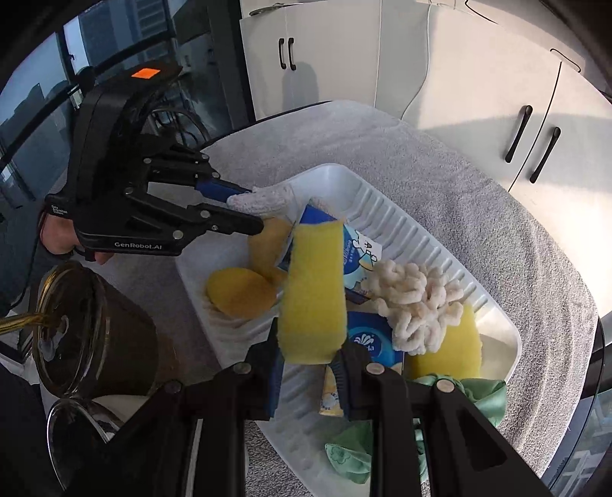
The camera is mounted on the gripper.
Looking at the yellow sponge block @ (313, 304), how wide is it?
Around 0.025m.
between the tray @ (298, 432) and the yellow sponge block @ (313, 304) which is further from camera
The tray.
